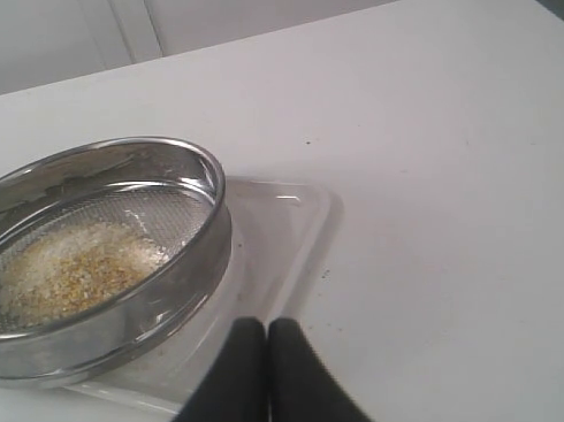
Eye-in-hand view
1. How much space is there between your fingertips and the sieve at pixel (119, 317)?
[A] 12.7 inches
[B] 8.1 inches
[B] 8.1 inches
2. You're trying to reach the grains at pixel (74, 270). Move left or right?
[A] right
[B] left
[B] left
3. How far is the white tray at pixel (291, 220) from the end of the gripper fingers?
[A] 17.3 inches
[B] 11.6 inches
[C] 5.2 inches
[D] 7.8 inches
[B] 11.6 inches
